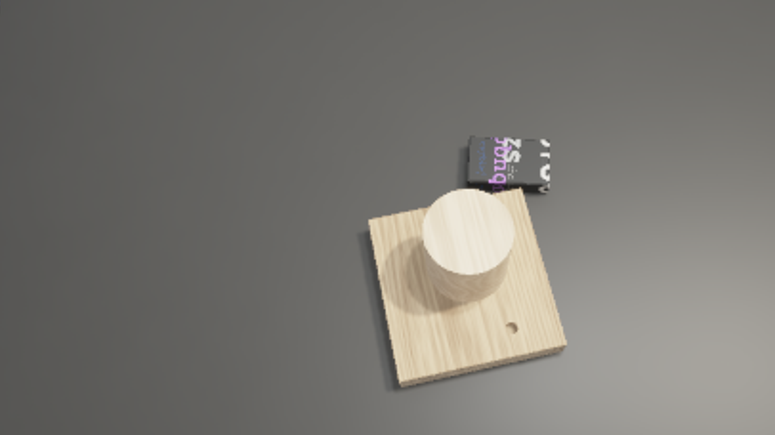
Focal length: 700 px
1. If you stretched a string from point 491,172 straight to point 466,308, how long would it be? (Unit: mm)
87
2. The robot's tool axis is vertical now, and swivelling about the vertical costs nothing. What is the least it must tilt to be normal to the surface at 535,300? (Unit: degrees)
0
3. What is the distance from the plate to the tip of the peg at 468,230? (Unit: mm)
50
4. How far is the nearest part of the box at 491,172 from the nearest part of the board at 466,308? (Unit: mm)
4
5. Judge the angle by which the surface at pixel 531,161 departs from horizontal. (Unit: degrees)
0
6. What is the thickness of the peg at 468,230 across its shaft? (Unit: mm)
47
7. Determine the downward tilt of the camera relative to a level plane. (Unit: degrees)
67
